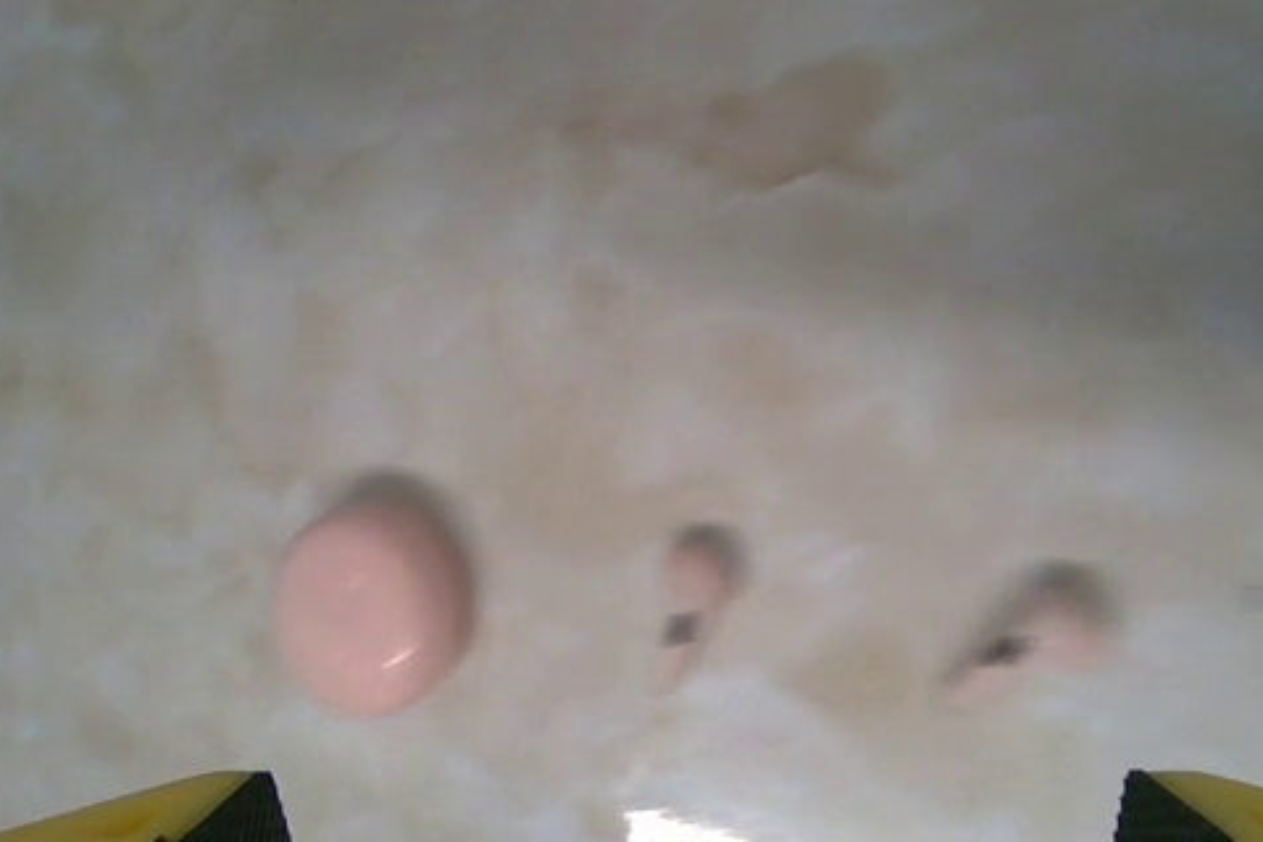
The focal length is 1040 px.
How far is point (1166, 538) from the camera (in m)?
0.188
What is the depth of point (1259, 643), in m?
0.182
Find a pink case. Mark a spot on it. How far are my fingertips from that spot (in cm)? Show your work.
Where the fingertips would meet: pixel (704, 823), depth ≈ 9.3 cm
Pink case: pixel (374, 603), depth ≈ 23.5 cm
Forward = object depth - fingertip depth = 23.5 - 9.3 = 14.2 cm
Right of the fingertips ≈ -7.4 cm
Down from the fingertips ≈ 0.4 cm
Total distance = √(forward² + right² + down²) = √(14.2² + (-7.4)² + 0.4²) = 16.0 cm
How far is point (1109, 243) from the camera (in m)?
0.192
